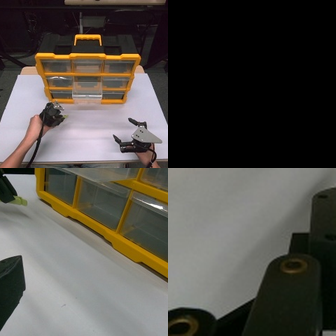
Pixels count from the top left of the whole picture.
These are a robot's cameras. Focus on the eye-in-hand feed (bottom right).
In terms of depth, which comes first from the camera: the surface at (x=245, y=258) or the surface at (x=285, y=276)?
the surface at (x=285, y=276)
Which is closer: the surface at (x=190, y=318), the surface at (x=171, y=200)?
the surface at (x=190, y=318)
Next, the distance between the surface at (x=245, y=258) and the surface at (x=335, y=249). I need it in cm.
about 7.5 centimeters
